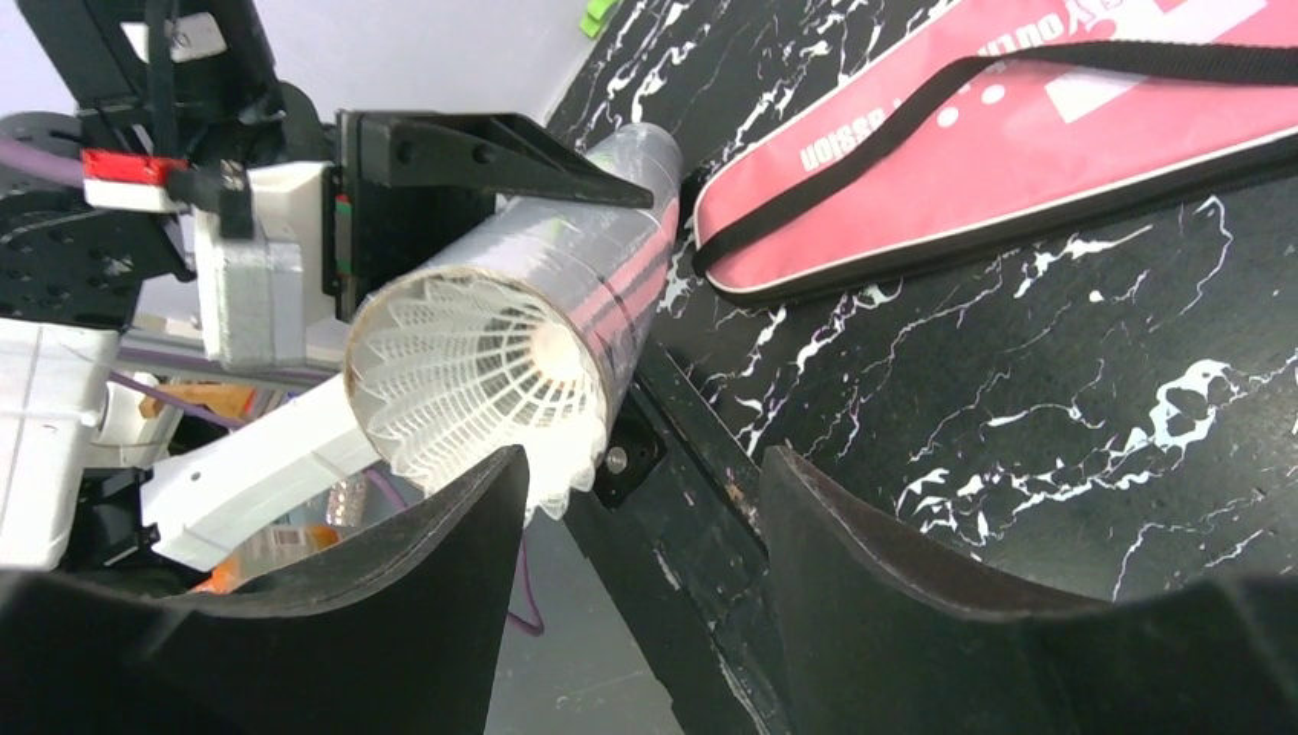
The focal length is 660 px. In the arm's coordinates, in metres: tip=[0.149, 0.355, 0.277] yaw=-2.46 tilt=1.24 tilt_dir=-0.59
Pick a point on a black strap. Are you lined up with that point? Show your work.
Black strap: at (1214, 62)
Spot straight below the gripper: (978, 514)
Gap right in the picture ≈ 0.128 m
Gap up in the picture ≈ 0.192 m
Picture right, in the arm's axes = (cos(yaw), sin(yaw)) = (cos(-2.46), sin(-2.46)) = (-0.777, -0.630)
Picture up, in the arm's axes = (-sin(yaw), cos(yaw)) = (0.630, -0.777)
Move = gap right · picture right + gap up · picture up = 0.128 · (-0.777, -0.630) + 0.192 · (0.630, -0.777) = (0.022, -0.230) m
New position = tip + move = (0.149, 0.355) + (0.022, -0.230) = (0.171, 0.125) m
Length of the move = √(0.022² + (-0.230)²) = 0.231 m
Lined up (within 0.02 m)? 0.231 ≥ 0.02, so no
